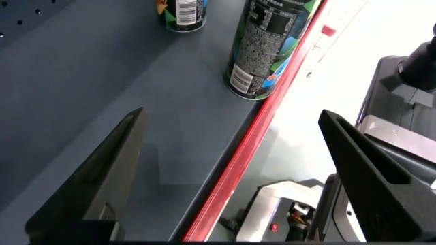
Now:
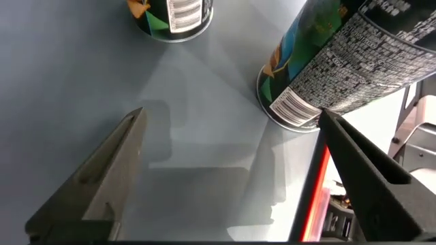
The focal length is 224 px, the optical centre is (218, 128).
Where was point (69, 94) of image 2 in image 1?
[114, 54]
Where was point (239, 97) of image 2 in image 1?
[211, 71]
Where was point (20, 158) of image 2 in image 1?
[81, 80]
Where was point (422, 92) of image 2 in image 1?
[364, 114]
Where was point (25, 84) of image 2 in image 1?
[90, 46]
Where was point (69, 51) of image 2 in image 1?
[118, 33]
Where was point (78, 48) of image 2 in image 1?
[123, 33]
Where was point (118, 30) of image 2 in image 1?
[148, 27]
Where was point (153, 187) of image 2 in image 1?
[151, 107]
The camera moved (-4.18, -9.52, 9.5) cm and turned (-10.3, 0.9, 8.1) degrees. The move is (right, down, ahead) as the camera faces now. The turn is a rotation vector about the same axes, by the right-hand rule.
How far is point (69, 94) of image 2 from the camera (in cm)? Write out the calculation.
Same point in image 1: (114, 54)
Lens distortion: small
With the camera's turn undone = (114, 54) rotated by (10.3, -0.9, -8.1) degrees = (89, 23)
Parallax in y = 23 - 94 = -71 px
Pixels from centre = 23 - 128 = -105 px
Depth = (focal length × move down - pixels from centre × move ahead) / parallax = (224 × (-9.52) - (-105) × 9.5) / (-71) = (-2132.48 - (-997.5)) / (-71) = -1134.98 / (-71) = 16.0 cm
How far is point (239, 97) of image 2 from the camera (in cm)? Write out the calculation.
Same point in image 1: (211, 71)
Lens distortion: small
With the camera's turn undone = (211, 71) rotated by (10.3, -0.9, -8.1) degrees = (195, 28)
Parallax in y = 28 - 97 = -69 px
Pixels from centre = 28 - 128 = -100 px
Depth = (focal length × move down - pixels from centre × move ahead) / parallax = (224 × (-9.52) - (-100) × 9.5) / (-69) = (-2132.48 - (-950)) / (-69) = -1182.48 / (-69) = 17.1 cm
